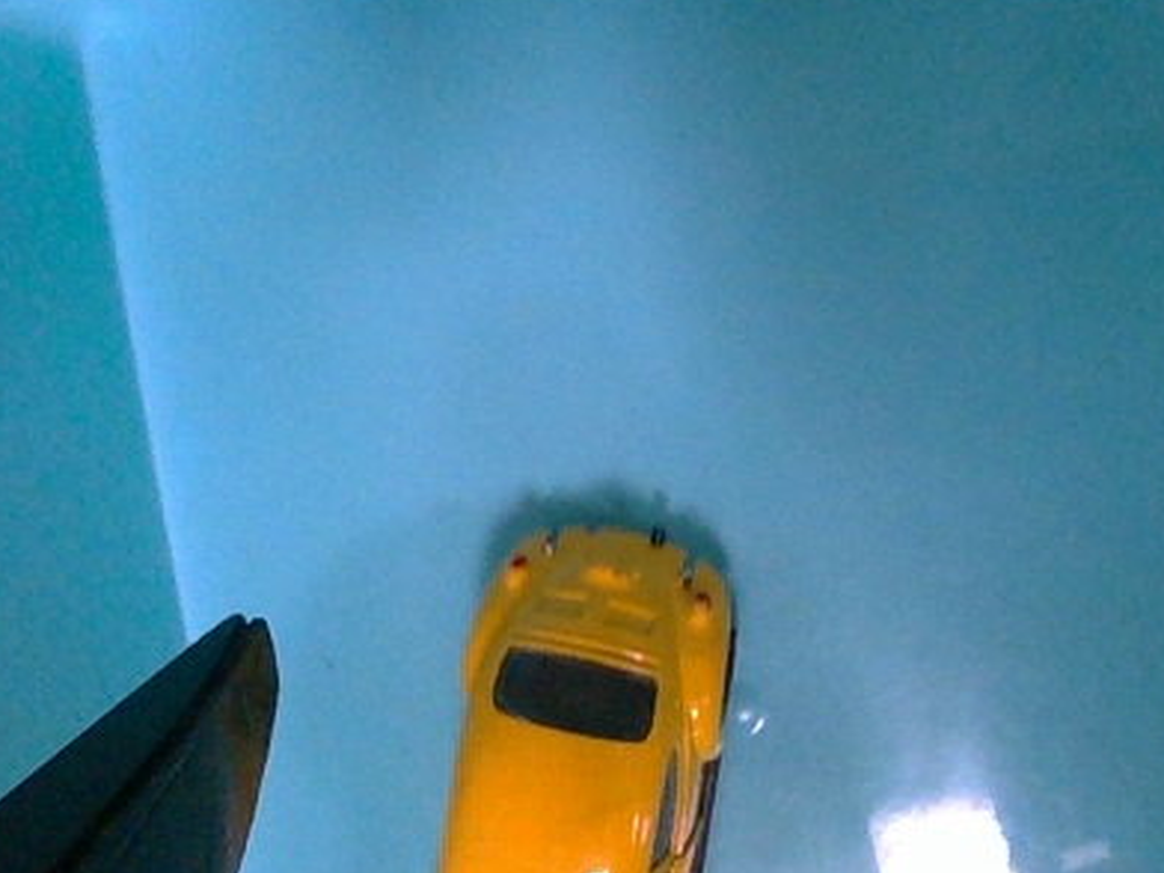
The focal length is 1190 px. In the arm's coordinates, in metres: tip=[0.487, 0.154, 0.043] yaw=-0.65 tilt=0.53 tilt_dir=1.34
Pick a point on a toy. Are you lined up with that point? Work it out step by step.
Toy: at (574, 800)
Spot straight below the gripper: (811, 471)
Offset right in the picture ≈ -0.033 m
Offset up in the picture ≈ -0.049 m
Picture right, in the arm's axes = (cos(yaw), sin(yaw)) = (cos(-0.65), sin(-0.65)) = (0.796, -0.605)
Picture up, in the arm's axes = (-sin(yaw), cos(yaw)) = (0.605, 0.796)
Move = offset right * picture right + offset up * picture up = -0.033 * (0.796, -0.605) + (-0.049) * (0.605, 0.796) = (-0.056, -0.019) m
New position = tip + move = (0.487, 0.154) + (-0.056, -0.019) = (0.431, 0.135) m
Distance to move = sqrt((-0.056)^2 + (-0.019)^2) = 0.059 m
Lined up (within 0.02 m)? 0.059 >= 0.02, so no
